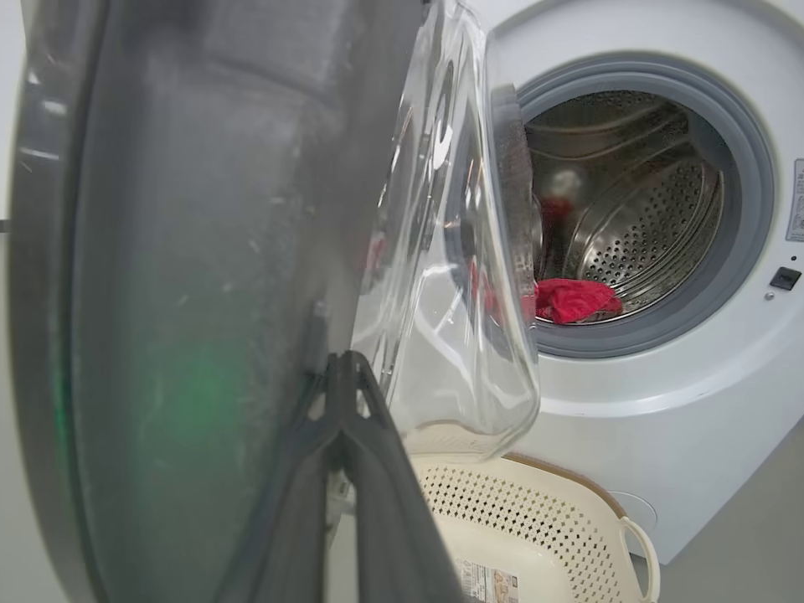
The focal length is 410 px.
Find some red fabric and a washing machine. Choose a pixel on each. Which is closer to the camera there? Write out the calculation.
Red fabric: at (571, 300), depth ≈ 55.4 cm
Washing machine: at (682, 379), depth ≈ 47.9 cm
Compare the depths: 47.9 < 55.4
Closer to the camera: washing machine
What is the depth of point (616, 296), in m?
0.540
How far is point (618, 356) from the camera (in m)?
0.498
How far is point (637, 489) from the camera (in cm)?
54.4
